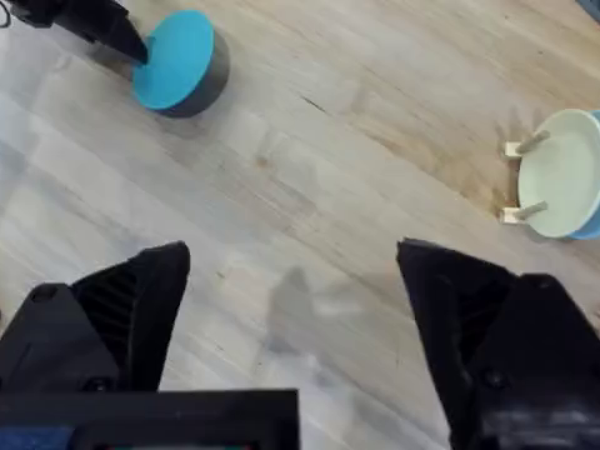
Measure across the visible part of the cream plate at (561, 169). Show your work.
Physical span ≈ 11.1 cm
Opposite edges: (564, 110), (564, 236)
Span in pixels = 236 - 110 = 126 px
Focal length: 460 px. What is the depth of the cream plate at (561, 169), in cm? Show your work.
Distance from the camera = focal length * physical span / span in pixels = 460 * 11.1 / 126 = 40.5 cm
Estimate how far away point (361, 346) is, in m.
0.471
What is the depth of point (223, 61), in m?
0.498
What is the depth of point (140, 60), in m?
0.496
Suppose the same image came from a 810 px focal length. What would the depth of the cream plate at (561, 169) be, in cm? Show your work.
Distance from the camera = focal length * physical span / span in pixels = 810 * 11.1 / 126 = 71.4 cm
